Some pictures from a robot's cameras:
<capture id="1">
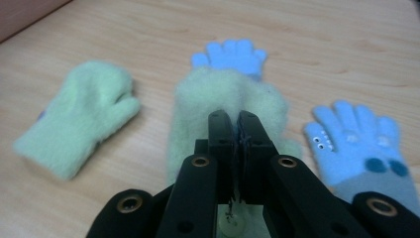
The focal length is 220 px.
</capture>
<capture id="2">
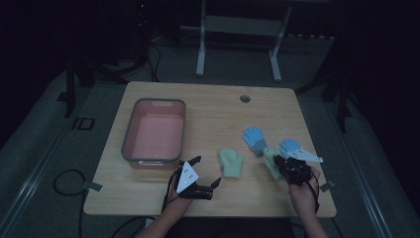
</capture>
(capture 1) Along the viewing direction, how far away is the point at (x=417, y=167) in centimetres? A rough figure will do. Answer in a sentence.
The distance from the camera to the point at (x=417, y=167) is 18 centimeters.

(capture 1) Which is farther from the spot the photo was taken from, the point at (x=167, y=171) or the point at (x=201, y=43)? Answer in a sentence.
Measured from the camera, the farther of the point at (x=167, y=171) and the point at (x=201, y=43) is the point at (x=201, y=43).

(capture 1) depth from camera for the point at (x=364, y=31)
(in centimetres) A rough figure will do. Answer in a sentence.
Measured from the camera, the point at (x=364, y=31) is 30 centimeters away.

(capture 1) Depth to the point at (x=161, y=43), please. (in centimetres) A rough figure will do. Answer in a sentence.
Along the camera's viewing axis, the point at (x=161, y=43) is 28 centimeters out.

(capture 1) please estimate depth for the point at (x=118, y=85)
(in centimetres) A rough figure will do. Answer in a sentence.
The camera sees the point at (x=118, y=85) at a depth of 20 centimeters.

